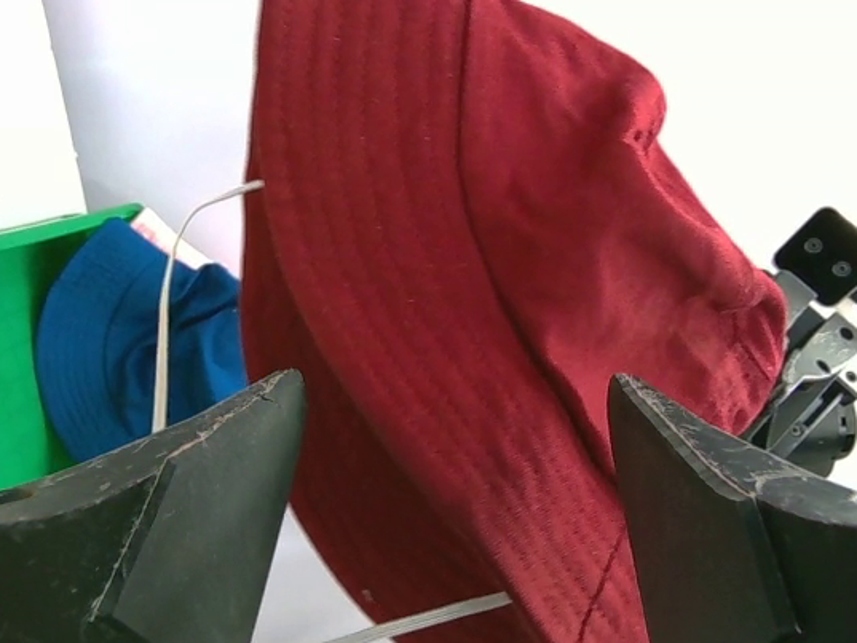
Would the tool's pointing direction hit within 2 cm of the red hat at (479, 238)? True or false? true
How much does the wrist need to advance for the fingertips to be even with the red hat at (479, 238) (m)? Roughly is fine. 0.04
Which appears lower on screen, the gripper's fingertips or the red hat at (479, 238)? the gripper's fingertips
